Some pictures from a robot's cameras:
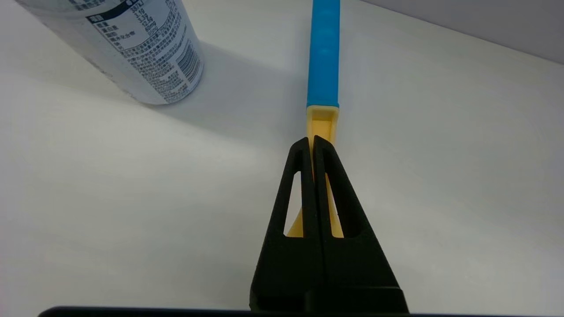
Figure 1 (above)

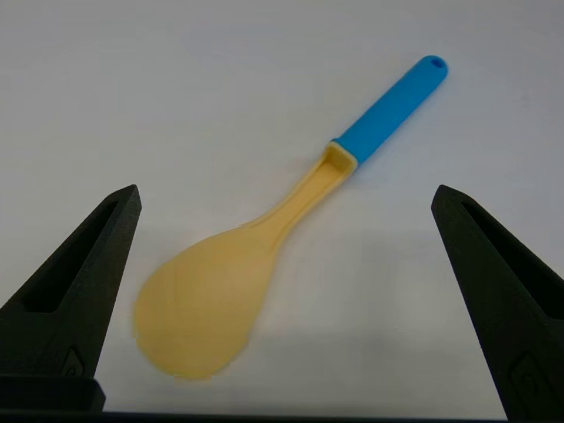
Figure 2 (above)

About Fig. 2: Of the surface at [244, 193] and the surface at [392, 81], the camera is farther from the surface at [392, 81].
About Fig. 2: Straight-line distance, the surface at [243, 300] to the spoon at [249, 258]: 0.8 inches.
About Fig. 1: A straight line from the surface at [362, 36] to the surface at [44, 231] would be 10.9 inches long.
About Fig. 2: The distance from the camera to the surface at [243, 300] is 6.9 inches.
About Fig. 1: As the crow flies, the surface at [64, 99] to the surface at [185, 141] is 3.7 inches.
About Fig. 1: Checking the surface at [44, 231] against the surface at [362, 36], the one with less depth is the surface at [44, 231].
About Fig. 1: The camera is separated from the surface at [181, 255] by 7.6 inches.
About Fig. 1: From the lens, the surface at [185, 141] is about 8.2 inches away.
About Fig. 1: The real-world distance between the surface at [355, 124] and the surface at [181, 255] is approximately 6.2 inches.
